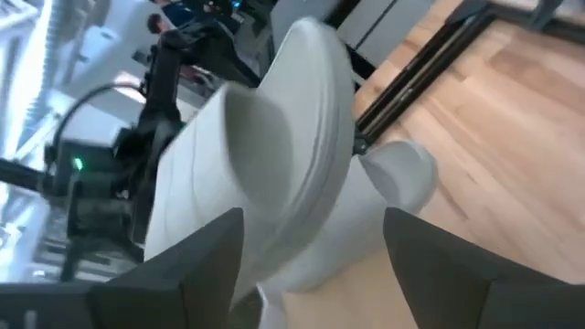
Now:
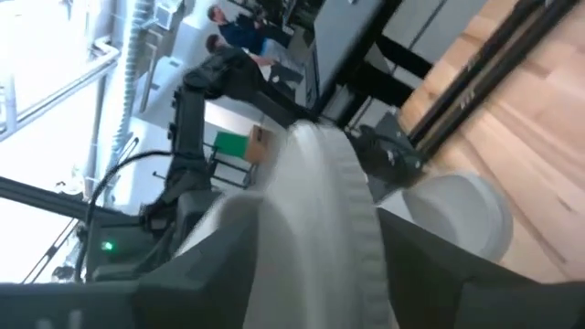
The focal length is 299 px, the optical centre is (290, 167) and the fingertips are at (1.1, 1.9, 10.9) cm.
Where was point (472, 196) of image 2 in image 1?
[412, 157]
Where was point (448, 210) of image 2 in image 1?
[393, 170]
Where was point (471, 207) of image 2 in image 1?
[410, 166]
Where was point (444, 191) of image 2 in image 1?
[391, 154]
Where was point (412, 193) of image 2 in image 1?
[365, 159]
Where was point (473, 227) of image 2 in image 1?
[411, 180]
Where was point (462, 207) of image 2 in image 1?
[404, 167]
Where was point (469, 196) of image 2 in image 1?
[410, 157]
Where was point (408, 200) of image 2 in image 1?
[363, 163]
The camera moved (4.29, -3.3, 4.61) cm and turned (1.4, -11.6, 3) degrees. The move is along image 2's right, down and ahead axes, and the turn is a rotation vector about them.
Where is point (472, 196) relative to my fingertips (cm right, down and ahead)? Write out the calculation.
In image 1: (412, 157)
Lens distortion: small
Corrected for the turn = (412, 157) rotated by (-1.4, 11.6, -3) degrees = (489, 155)
Shift in y = 155 − 196 = -41 px
Pixels from centre = 155 − 167 = -12 px
Depth = (focal length × move down − pixels from centre × move ahead) / shift = (299 × (-3.3) − (-12) × 4.61) / (-41) = (-986.7 − (-55.32)) / (-41) = -931.38 / (-41) = 22.7 cm
Right of the camera = (x − centre x) × depth / focal length = (472 − 290) × 22.7 / 299 = 13.8 cm
Down from the camera = (y − centre y) × depth / focal length = (196 − 167) × 22.7 / 299 = 2.2 cm
From the fingertips = (right, down, depth) − fingertips = (13.8, 2.2, 22.7) − (1.1, 1.9, 10.9) = (12.7, 0.3, 11.8) cm
Between the fingers? no
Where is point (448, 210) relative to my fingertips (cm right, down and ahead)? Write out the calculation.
In image 1: (393, 170)
Lens distortion: small
Corrected for the turn = (393, 170) rotated by (-1.4, 11.6, -3) degrees = (467, 170)
Shift in y = 170 − 210 = -40 px
Pixels from centre = 170 − 167 = 3 px
Depth = (focal length × move down − pixels from centre × move ahead) / shift = (299 × (-3.3) − 3 × 4.61) / (-40) = (-986.7 − 13.83) / (-40) = -1000.53 / (-40) = 25.0 cm
Right of the camera = (x − centre x) × depth / focal length = (448 − 290) × 25.0 / 299 = 13.2 cm
Down from the camera = (y − centre y) × depth / focal length = (210 − 167) × 25.0 / 299 = 3.6 cm
From the fingertips = (right, down, depth) − fingertips = (13.2, 3.6, 25.0) − (1.1, 1.9, 10.9) = (12.1, 1.7, 14.1) cm
Between the fingers? no
